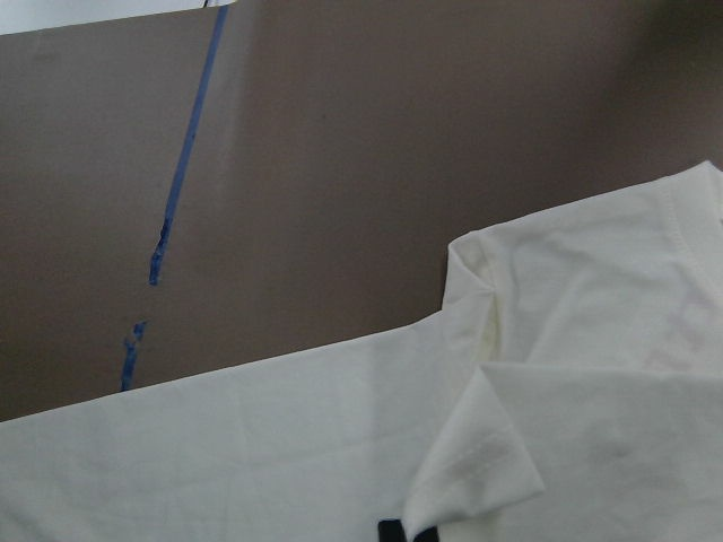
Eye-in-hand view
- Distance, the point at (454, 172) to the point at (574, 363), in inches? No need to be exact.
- 6 inches
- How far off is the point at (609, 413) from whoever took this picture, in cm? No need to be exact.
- 26 centimeters
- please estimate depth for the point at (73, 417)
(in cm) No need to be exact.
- 39 centimeters
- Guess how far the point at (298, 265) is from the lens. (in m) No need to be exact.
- 0.36 meters
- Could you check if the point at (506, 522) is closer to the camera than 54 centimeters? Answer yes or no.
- Yes
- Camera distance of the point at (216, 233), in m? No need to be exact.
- 0.39 meters
